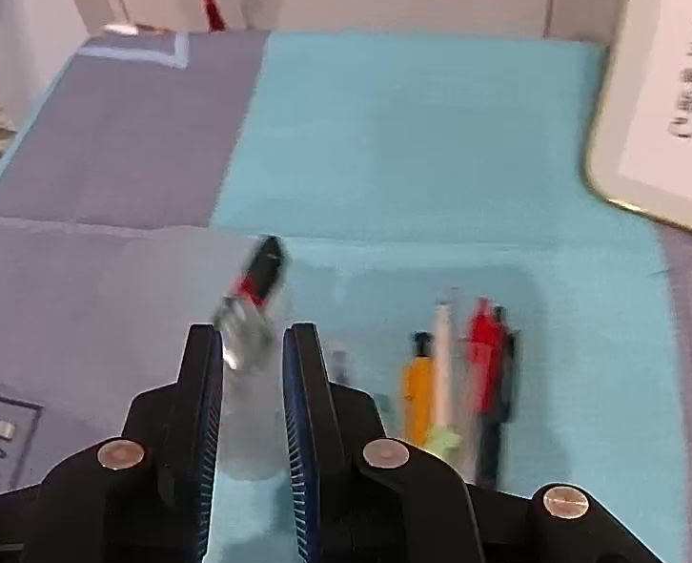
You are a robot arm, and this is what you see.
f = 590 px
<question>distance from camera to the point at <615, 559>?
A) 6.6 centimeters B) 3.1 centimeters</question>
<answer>A</answer>
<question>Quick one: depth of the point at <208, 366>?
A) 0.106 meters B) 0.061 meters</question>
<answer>A</answer>
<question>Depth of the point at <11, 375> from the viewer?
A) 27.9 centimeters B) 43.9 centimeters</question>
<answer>A</answer>
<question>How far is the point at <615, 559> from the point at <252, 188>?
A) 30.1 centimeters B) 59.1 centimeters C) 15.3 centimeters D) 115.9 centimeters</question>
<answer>A</answer>
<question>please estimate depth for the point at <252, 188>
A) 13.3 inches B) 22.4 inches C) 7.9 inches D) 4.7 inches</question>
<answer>A</answer>
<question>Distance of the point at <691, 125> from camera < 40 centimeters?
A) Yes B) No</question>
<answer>A</answer>
